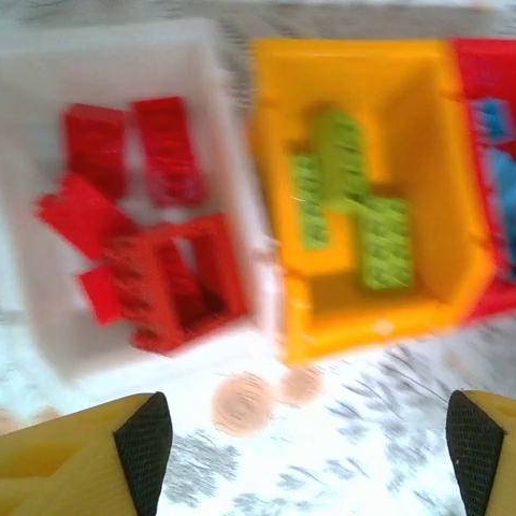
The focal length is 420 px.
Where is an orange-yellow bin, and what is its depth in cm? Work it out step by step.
Position in the image: (398, 86)
Edges: (348, 41), (393, 336)
Apparent span = √((393 - 348)² + (336 - 41)²) = 298 px
Physical span ≈ 17.7 cm
Depth = focal length · physical span / apparent span = 420 · 17.7 / 298 = 24.9 cm
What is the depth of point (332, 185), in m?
0.265
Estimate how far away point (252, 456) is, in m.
0.272
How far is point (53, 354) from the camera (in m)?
0.201
